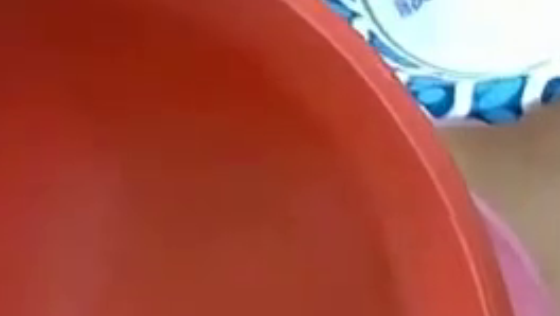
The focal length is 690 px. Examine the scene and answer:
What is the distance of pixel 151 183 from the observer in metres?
0.149

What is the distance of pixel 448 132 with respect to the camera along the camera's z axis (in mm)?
280

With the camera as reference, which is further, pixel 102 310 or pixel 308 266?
pixel 102 310

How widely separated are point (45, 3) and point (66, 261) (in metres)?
0.055

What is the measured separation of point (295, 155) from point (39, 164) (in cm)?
5.6

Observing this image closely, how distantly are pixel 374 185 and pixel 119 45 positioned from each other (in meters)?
0.052

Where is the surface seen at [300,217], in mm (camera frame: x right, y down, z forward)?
(4, 11, 134)

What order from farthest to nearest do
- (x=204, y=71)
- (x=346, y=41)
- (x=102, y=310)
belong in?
(x=102, y=310) → (x=204, y=71) → (x=346, y=41)

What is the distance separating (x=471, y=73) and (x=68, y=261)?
17.7 cm

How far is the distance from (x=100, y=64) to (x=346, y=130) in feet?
0.164

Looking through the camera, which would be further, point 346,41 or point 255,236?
point 255,236

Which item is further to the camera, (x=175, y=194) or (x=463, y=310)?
(x=175, y=194)

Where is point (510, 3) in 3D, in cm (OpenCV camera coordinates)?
(9.5, -6.5, 27.8)

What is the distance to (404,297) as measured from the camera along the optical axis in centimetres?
12.1

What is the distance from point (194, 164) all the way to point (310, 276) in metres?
0.032

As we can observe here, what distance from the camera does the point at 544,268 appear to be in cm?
24.7

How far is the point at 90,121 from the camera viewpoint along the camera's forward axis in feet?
0.488

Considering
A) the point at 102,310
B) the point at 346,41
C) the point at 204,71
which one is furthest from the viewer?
the point at 102,310

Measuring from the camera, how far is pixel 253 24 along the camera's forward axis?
11.4cm

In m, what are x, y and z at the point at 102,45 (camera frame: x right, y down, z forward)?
(-0.031, -0.020, 0.137)

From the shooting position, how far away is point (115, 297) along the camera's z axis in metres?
0.154

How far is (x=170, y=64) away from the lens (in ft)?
0.438

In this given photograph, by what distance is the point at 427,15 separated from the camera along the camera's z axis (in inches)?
11.67
